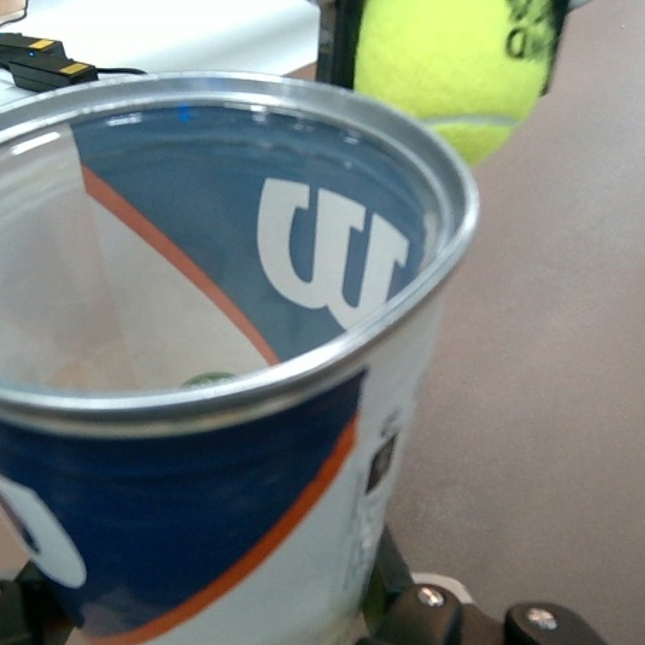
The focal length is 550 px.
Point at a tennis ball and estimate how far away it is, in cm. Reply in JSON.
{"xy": [462, 64], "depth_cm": 13.9}
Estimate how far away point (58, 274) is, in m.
0.13
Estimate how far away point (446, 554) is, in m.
0.24
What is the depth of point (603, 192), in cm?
45.8
